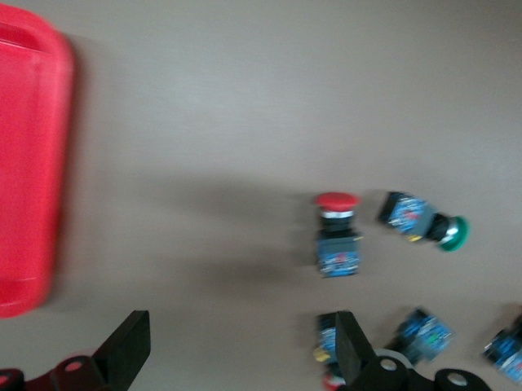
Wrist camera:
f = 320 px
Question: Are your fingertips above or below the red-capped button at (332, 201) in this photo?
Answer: below

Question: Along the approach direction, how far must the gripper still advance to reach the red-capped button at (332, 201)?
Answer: 5.5 inches

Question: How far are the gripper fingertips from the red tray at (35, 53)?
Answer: 11.4 inches

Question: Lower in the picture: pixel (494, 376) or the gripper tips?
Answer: pixel (494, 376)

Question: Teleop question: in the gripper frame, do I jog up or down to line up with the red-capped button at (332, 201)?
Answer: up

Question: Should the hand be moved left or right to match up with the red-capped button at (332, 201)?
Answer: right

